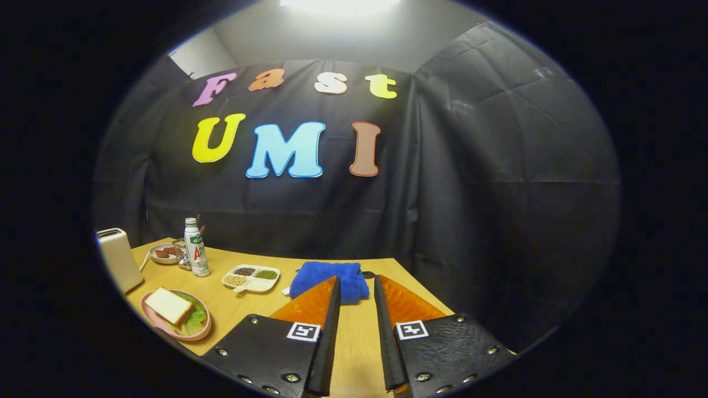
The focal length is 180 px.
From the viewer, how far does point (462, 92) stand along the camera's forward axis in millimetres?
580

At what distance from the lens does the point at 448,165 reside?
686 mm

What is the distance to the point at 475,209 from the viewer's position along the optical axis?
57.0cm

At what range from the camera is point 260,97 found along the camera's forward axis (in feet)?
2.314

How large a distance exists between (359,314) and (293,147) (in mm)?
775

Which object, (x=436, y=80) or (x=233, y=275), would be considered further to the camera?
(x=436, y=80)

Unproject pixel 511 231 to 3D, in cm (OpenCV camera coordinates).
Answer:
(50.3, 9.8, 43.3)

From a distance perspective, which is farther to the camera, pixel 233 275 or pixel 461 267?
pixel 461 267

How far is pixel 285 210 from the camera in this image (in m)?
0.751

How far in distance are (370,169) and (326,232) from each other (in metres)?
0.395

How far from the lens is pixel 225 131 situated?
0.667m

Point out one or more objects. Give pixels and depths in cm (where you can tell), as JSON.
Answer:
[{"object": "blue cloth", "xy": [321, 276], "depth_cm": 40.9}, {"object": "cream toaster", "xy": [118, 258]}, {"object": "wooden table", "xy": [354, 337], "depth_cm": 25.5}, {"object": "white bottle", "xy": [196, 255]}, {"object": "white divided tray", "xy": [251, 278], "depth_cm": 41.8}, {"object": "pink plate", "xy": [166, 327]}]

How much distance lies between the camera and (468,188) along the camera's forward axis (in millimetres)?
601

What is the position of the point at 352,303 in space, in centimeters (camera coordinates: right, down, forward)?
(-1.5, 27.1, 37.9)

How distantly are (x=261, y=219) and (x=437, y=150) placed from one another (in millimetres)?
872

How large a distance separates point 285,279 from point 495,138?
0.907m

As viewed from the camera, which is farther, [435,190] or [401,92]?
[401,92]

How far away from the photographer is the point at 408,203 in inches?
32.69
